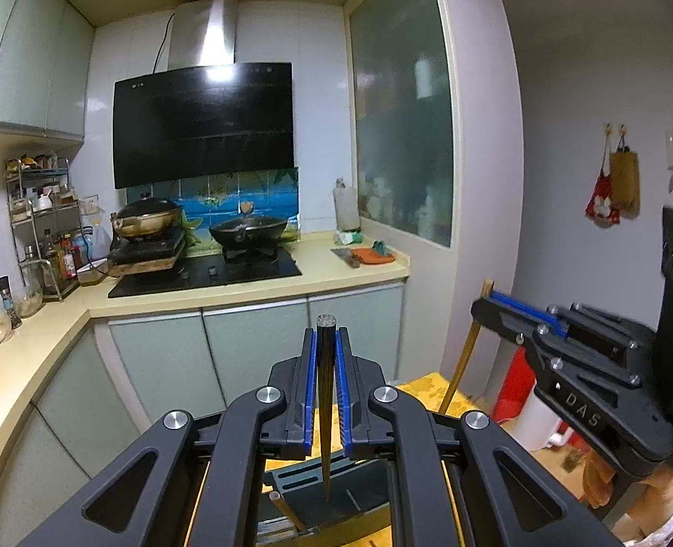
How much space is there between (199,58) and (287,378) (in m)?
1.456

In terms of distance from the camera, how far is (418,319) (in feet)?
3.471

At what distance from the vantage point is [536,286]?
70.84 inches

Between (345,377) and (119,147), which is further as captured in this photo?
(119,147)

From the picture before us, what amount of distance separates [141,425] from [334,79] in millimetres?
1909

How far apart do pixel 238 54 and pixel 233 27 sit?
0.155 meters

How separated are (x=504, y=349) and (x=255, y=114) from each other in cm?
207.5

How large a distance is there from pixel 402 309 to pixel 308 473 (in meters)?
0.932

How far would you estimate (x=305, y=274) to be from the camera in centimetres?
105.4

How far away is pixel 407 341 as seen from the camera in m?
1.148

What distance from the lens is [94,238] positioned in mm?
1040

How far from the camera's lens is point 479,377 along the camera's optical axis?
41.48 inches

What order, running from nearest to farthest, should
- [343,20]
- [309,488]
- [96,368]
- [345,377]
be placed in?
[345,377] < [309,488] < [96,368] < [343,20]

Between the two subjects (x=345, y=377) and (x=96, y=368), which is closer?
(x=345, y=377)

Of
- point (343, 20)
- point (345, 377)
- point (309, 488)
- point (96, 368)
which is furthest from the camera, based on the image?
point (343, 20)

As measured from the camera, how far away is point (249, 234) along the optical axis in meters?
1.004

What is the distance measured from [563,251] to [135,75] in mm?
2688

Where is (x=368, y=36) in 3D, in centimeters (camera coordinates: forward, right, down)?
(104.7, 16.7, -110.9)

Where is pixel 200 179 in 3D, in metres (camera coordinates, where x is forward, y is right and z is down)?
(1.242, -0.645, -0.445)

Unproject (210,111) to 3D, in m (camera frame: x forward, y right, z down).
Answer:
(1.047, -0.536, -0.700)

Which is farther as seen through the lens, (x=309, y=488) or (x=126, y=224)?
(x=126, y=224)

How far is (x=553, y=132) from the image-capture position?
137.1cm

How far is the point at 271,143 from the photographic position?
119.3 cm
